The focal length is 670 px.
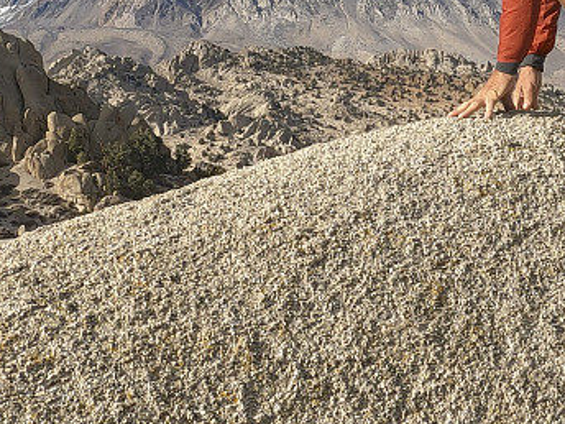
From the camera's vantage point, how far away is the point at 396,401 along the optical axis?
3.61 metres

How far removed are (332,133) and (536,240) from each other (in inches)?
2129

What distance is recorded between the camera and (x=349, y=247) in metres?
4.29

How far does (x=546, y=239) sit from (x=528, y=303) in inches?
20.6

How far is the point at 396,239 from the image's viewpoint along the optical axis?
4.30 metres

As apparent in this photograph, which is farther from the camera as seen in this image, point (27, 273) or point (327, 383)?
point (27, 273)

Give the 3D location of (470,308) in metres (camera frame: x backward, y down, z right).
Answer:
(-3.94, 0.58, 1.13)

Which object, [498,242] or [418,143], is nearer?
[498,242]

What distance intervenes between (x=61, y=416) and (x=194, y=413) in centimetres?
65

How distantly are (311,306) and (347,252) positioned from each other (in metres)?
0.47

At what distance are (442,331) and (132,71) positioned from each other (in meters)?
71.3

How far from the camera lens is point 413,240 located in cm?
428

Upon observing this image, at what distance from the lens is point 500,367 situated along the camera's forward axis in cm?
373

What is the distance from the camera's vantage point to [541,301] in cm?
398

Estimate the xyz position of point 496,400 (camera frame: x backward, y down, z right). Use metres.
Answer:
(-3.61, 1.03, 1.18)

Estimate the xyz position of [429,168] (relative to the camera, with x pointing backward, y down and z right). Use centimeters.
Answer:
(-471, -31, 106)

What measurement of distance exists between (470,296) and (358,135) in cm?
228

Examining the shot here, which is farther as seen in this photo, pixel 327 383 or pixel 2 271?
pixel 2 271

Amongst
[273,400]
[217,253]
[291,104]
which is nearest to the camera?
[273,400]

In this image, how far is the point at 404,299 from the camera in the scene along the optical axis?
13.1 ft

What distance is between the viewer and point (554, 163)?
4.62m

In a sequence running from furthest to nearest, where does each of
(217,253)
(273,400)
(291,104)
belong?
(291,104) > (217,253) > (273,400)

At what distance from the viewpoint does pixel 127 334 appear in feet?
12.6
